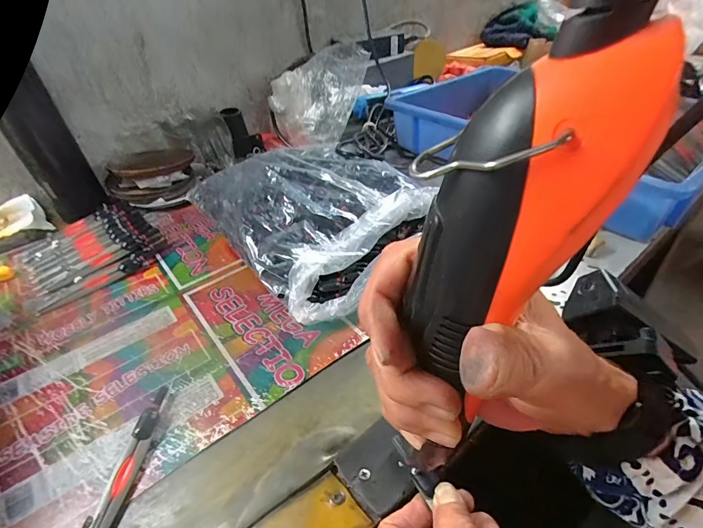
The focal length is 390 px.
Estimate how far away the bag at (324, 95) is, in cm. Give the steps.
Opposite edges: (329, 46), (329, 146)
Actual size ≈ 16.0 cm
Apparent size = 146 - 46 = 100 px
Distance = focal length · actual size / apparent size = 390 · 16.0 / 100 = 62.4 cm
